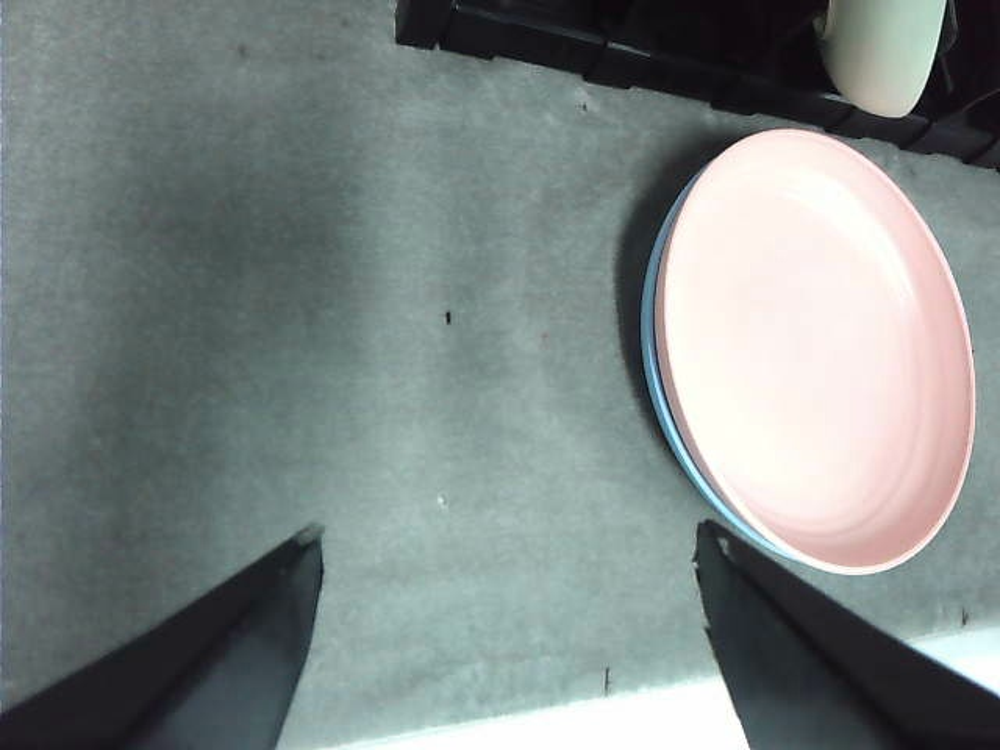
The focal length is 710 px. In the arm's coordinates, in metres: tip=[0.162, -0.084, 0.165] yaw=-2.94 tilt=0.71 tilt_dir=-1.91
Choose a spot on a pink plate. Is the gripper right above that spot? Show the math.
Pink plate: at (814, 350)
Going straight down, the gripper lands at: (351, 547)
Gap right in the image ≈ 0.222 m
Gap up in the image ≈ 0.093 m
Image right, in the arm's axes = (cos(yaw), sin(yaw)) = (cos(-2.94), sin(-2.94)) = (-0.980, -0.200)
Image up, in the arm's axes = (-sin(yaw), cos(yaw)) = (0.200, -0.980)
Move = gap right × image right + gap up × image up = 0.222 × (-0.980, -0.200) + 0.093 × (0.200, -0.980) = (-0.199, -0.136) m
New position = tip + move = (0.162, -0.084) + (-0.199, -0.136) = (-0.037, -0.220) m
Length of the move = √((-0.199)² + (-0.136)²) = 0.241 m
Lined up (within 0.02 m)? 0.241 ≥ 0.02, so no
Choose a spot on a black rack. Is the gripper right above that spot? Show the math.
Black rack: at (741, 55)
Going straight down, the gripper lands at: (351, 547)
Gap right in the image ≈ 0.169 m
Gap up in the image ≈ 0.228 m
Image right, in the arm's axes = (cos(yaw), sin(yaw)) = (cos(-2.94), sin(-2.94)) = (-0.980, -0.200)
Image up, in the arm's axes = (-sin(yaw), cos(yaw)) = (0.200, -0.980)
Move = gap right × image right + gap up × image up = 0.169 × (-0.980, -0.200) + 0.228 × (0.200, -0.980) = (-0.120, -0.257) m
New position = tip + move = (0.162, -0.084) + (-0.120, -0.257) = (0.042, -0.341) m
Length of the move = √((-0.120)² + (-0.257)²) = 0.284 m
Lined up (within 0.02 m)? 0.284 ≥ 0.02, so no
